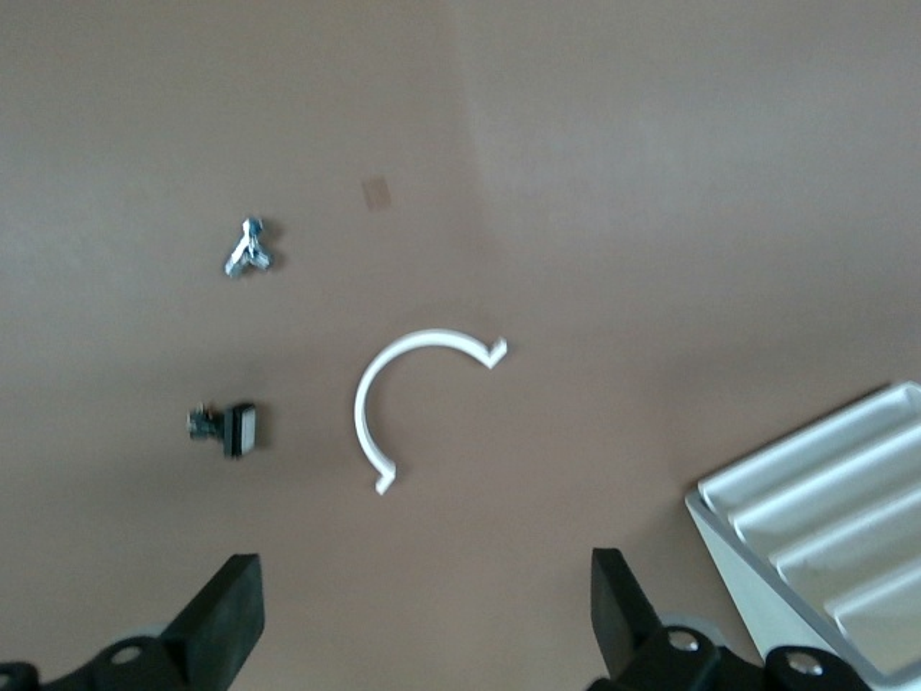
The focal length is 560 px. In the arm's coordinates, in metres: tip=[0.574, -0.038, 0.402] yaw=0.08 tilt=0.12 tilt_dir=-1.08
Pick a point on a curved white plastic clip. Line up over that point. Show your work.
Curved white plastic clip: pixel (436, 337)
Going straight down, the gripper lands at: (434, 335)
Error right in the image ≈ 0.002 m
Error up in the image ≈ -0.003 m
Image right, in the arm's axes = (cos(yaw), sin(yaw)) = (cos(0.08), sin(0.08)) = (0.997, 0.080)
Image up, in the arm's axes = (-sin(yaw), cos(yaw)) = (-0.080, 0.997)
Move = error right · image right + error up · image up = 0.002 · (0.997, 0.080) + (-0.003) · (-0.080, 0.997) = (0.002, -0.003) m
New position = tip + move = (0.574, -0.038) + (0.002, -0.003) = (0.576, -0.041) m
Distance to move = √(0.002² + (-0.003)²) = 0.004 m
Lined up before the move (within 0.02 m)? 0.004 < 0.02, so yes
